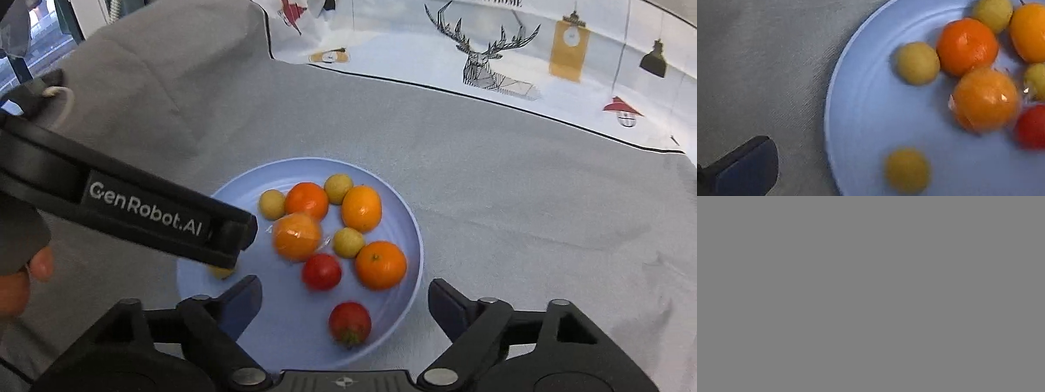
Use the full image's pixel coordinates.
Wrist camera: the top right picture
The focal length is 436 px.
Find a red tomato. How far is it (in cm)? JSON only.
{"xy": [1041, 125], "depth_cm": 24.1}
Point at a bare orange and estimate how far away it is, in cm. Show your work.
Position in the image: (966, 46)
Opposite edges: (938, 56), (994, 34)
Size in the image = √((994 − 938)² + (56 − 34)²) = 60 px
True size ≈ 3.7 cm
Depth = focal length × true size ÷ size in the image = 436 × 3.7 ÷ 60 = 26.9 cm
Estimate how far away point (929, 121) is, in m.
0.262
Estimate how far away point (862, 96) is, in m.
0.261
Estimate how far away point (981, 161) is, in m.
0.252
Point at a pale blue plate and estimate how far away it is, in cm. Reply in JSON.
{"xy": [853, 123], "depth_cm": 25.2}
